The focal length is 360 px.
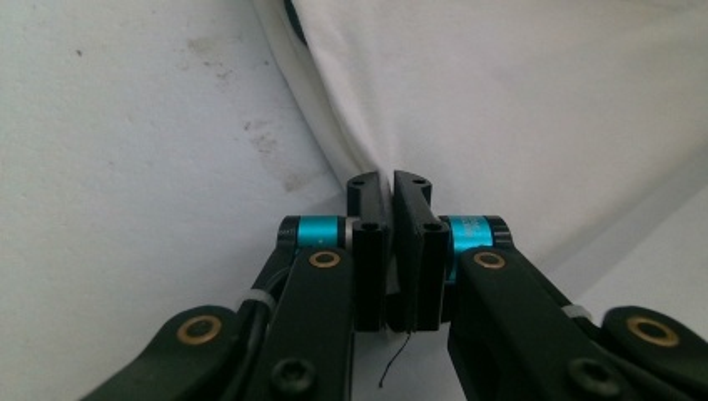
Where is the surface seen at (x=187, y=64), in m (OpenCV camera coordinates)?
(-0.061, -0.050, 0.132)

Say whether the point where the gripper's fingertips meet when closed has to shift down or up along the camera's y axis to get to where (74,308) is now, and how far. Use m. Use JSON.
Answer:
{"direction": "down", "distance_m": 0.020}

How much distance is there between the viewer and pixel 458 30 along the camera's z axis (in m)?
0.166

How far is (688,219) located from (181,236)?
18.2 cm

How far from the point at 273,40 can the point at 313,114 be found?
0.141 ft

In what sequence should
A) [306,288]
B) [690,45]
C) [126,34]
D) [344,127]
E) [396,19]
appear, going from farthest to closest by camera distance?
[690,45] > [396,19] > [126,34] > [344,127] > [306,288]

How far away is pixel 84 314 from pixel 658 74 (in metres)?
0.251

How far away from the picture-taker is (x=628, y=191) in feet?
0.460

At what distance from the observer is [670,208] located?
0.140 m

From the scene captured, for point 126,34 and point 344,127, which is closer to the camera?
point 344,127

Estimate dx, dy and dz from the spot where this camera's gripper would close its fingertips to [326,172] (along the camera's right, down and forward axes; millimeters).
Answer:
(-19, -17, 7)

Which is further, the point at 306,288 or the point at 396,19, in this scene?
the point at 396,19

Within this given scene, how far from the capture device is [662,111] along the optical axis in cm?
16.6

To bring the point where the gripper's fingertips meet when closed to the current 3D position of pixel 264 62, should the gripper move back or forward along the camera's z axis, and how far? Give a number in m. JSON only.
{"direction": "forward", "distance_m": 0.025}

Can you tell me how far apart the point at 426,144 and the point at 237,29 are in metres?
0.089

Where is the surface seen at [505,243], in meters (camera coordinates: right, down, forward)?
(0.033, 0.009, 0.080)

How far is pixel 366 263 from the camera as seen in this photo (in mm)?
80

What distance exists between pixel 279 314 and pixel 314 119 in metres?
0.079

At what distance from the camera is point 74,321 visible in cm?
8.9

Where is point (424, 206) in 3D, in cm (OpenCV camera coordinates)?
(1.6, 0.1, 8.4)

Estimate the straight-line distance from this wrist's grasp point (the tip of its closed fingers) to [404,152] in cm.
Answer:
2.4

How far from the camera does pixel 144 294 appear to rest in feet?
0.310

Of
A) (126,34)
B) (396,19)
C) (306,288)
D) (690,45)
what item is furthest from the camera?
(690,45)

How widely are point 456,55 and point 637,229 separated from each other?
0.098 meters

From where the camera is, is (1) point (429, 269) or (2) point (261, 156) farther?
(2) point (261, 156)

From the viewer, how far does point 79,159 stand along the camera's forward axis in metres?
0.108

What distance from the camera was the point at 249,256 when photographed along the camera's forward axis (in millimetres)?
104
